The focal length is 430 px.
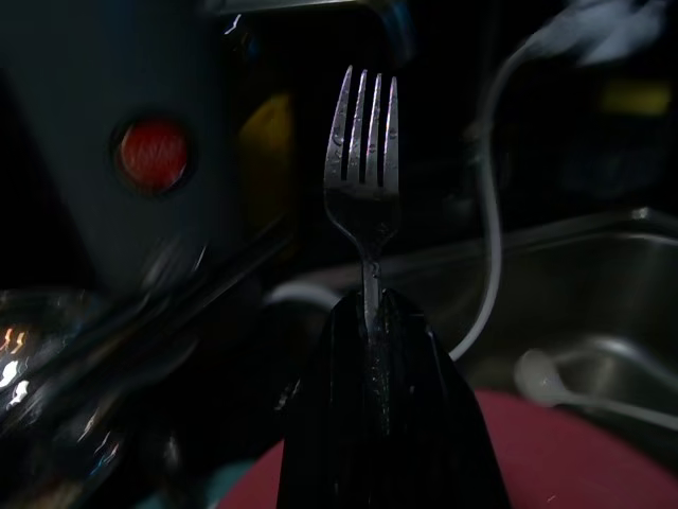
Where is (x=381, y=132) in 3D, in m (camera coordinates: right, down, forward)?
(0.011, -0.036, 0.119)

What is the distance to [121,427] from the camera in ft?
0.73

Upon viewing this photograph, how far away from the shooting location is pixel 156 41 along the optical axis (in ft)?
0.73

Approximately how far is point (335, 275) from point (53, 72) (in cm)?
29.7

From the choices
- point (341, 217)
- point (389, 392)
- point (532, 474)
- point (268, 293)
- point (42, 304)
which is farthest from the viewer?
point (268, 293)

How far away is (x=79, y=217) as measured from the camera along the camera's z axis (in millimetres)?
263

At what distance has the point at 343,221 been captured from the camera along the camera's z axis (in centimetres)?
10.8

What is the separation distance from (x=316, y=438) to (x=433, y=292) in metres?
0.44

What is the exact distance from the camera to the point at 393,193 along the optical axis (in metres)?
0.11

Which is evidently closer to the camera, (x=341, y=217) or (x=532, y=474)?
(x=341, y=217)

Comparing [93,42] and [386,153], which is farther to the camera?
[93,42]

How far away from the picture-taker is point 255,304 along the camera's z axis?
0.35 m

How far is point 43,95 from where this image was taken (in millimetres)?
220

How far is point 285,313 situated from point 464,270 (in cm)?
23.2

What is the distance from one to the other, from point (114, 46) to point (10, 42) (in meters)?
0.05

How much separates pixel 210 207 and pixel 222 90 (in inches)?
2.90

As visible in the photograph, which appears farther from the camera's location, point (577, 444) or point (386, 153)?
point (577, 444)

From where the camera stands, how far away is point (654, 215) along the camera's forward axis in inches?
22.83

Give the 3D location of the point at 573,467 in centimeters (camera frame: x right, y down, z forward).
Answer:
(10.3, 9.3, 19.0)

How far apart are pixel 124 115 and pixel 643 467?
0.30m

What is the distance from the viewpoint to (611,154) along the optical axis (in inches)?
22.39

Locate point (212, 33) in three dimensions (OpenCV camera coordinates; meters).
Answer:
(-0.078, -0.133, 0.247)

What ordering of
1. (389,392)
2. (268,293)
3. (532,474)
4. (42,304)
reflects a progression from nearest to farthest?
(389,392), (532,474), (42,304), (268,293)
